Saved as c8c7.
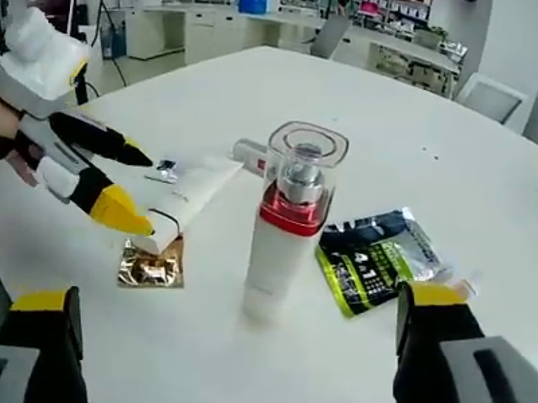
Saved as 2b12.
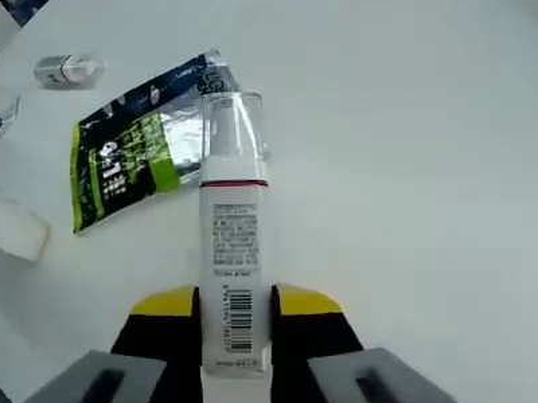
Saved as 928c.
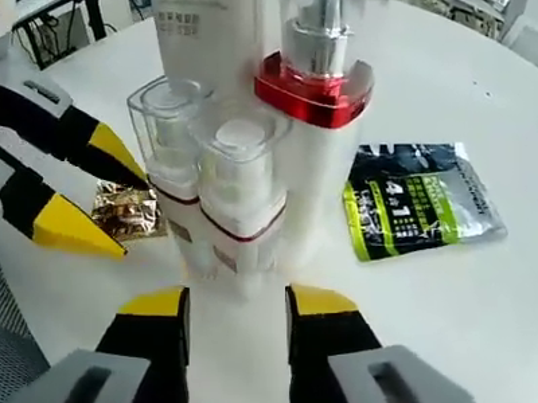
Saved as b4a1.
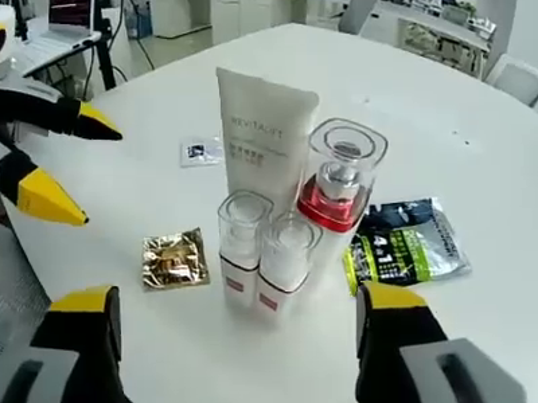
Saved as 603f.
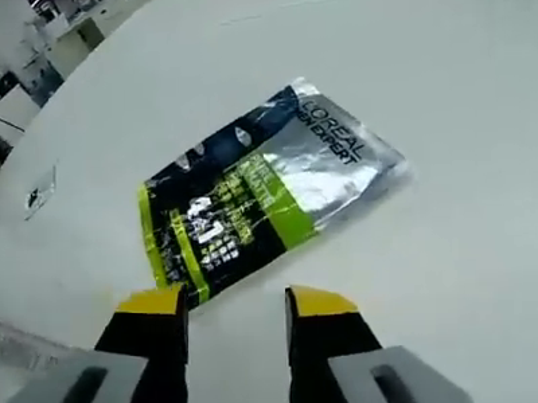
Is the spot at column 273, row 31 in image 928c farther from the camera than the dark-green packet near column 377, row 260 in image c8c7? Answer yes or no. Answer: no
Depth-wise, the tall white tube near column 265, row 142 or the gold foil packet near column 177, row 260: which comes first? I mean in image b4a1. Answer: tall white tube
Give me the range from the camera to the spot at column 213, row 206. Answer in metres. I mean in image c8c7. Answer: 0.330
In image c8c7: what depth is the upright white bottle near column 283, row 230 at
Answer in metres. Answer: 0.156
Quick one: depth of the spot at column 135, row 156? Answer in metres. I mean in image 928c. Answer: 0.238
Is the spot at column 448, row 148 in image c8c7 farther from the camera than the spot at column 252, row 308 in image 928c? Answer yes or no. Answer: yes
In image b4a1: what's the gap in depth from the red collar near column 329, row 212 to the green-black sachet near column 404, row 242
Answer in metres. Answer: 0.134
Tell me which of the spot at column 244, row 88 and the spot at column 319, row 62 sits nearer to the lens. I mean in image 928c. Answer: spot at column 319, row 62
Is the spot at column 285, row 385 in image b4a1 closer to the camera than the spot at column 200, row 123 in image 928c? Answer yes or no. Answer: no
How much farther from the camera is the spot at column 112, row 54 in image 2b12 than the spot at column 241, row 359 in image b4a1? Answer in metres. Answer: 0.044
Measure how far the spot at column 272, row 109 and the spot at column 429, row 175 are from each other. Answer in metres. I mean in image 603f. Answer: 0.120
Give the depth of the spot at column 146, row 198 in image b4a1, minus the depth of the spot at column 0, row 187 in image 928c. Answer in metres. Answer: 0.236
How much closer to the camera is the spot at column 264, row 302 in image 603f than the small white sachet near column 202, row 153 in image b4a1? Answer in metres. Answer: 0.250
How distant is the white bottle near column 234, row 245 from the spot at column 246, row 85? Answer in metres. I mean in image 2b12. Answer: 0.141
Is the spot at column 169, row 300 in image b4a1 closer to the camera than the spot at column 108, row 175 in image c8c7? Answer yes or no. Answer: yes
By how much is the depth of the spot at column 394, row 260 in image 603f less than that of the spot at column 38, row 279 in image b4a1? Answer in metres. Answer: 0.101
